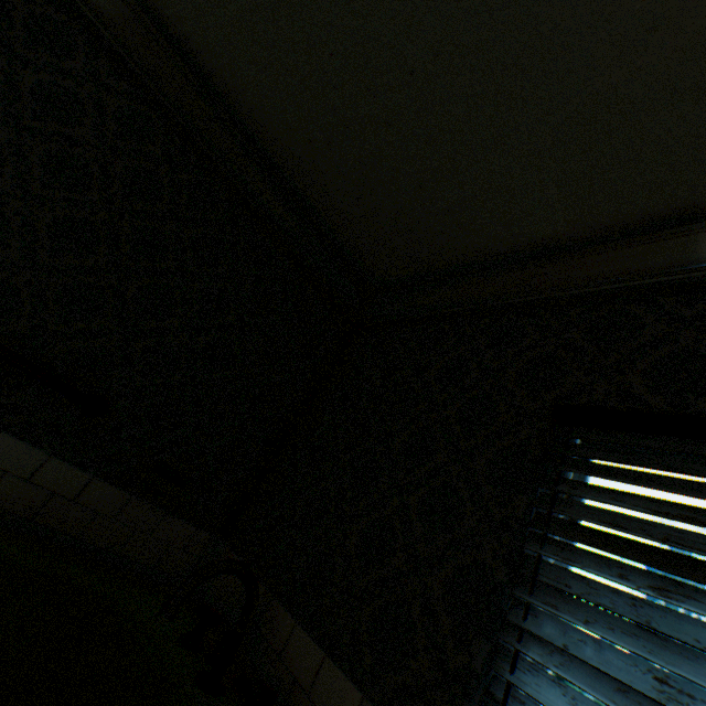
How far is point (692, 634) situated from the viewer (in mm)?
857

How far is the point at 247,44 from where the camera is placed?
176 cm

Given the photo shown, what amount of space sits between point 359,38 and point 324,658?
250 cm

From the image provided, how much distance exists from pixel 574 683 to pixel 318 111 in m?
2.45

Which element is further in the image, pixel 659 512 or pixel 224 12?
pixel 224 12

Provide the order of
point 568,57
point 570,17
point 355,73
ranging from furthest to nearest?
point 355,73
point 568,57
point 570,17

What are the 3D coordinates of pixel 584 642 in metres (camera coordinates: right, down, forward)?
(0.63, 0.79, 0.96)

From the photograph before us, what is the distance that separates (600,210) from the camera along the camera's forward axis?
158cm

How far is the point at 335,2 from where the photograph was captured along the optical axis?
1.45 meters

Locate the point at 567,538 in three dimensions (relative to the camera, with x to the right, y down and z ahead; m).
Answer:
(0.68, 0.59, 1.12)

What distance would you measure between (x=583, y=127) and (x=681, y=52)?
0.31 m

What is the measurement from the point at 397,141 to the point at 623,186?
3.36ft

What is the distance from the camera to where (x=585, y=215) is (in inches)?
64.1

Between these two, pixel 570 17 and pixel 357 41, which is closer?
pixel 570 17

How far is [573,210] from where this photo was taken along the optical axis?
5.36ft

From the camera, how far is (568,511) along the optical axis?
118 cm

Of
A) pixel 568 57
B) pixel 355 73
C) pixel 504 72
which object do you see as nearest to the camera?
pixel 568 57

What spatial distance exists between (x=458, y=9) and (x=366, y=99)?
0.52 meters

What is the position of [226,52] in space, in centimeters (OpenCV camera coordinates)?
(-66, -158, 185)

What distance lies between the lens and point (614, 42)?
1.16 metres

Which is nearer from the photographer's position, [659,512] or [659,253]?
[659,512]

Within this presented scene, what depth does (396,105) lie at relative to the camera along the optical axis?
1.65 m

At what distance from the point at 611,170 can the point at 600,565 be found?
1467 mm
